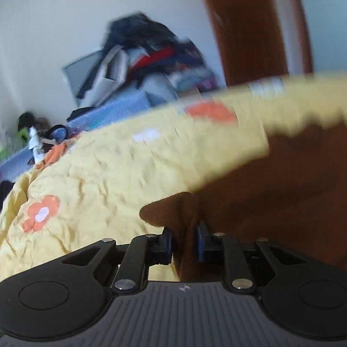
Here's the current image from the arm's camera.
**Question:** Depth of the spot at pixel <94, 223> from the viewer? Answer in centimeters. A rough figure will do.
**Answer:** Approx. 24 cm

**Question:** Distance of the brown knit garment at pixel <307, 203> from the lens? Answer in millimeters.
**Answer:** Approx. 157 mm

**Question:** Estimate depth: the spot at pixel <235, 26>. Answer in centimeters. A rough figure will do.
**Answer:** Approx. 170 cm

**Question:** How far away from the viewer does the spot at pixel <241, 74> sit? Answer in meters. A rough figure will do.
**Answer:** Approx. 2.03 m

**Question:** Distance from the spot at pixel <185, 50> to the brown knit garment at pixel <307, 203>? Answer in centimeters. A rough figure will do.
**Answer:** Approx. 192 cm

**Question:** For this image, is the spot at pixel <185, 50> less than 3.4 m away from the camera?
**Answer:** Yes

